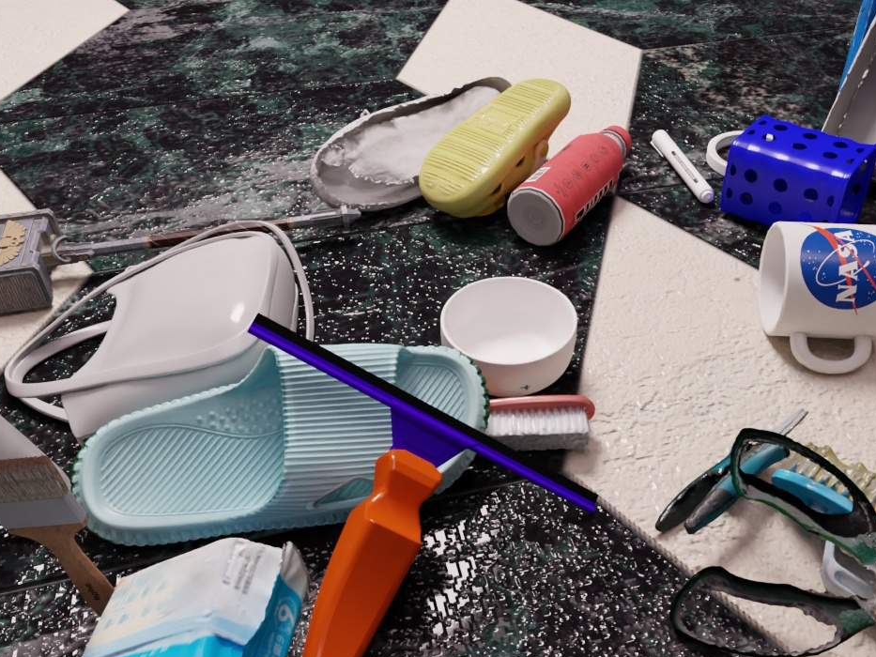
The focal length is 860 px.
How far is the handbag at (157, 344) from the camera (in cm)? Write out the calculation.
Edges: (11, 394), (299, 260)
Real span across the line of sight ≈ 24.8 cm
Span in pixels = √((299 - 11)² + (394 - 260)²) = 318 px
Distance = focal length × real span / span in pixels = 860 × 24.8 / 318 = 67.1 cm
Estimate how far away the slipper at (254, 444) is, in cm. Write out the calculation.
Edges: (74, 465), (486, 417)
Real span across the line of sight ≈ 26.7 cm
Span in pixels = √((486 - 74)² + (465 - 417)²) = 415 px
Distance = focal length × real span / span in pixels = 860 × 26.7 / 415 = 55.3 cm
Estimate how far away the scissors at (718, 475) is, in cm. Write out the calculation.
Edges: (658, 531), (807, 414)
Real span across the line of sight ≈ 12.8 cm
Span in pixels = √((807 - 658)² + (531 - 414)²) = 189 px
Distance = focal length × real span / span in pixels = 860 × 12.8 / 189 = 58.2 cm
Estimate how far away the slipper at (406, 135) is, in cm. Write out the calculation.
Edges: (328, 139), (510, 86)
Real span across the line of sight ≈ 19.4 cm
Span in pixels = √((510 - 328)² + (139 - 86)²) = 190 px
Distance = focal length × real span / span in pixels = 860 × 19.4 / 190 = 87.8 cm
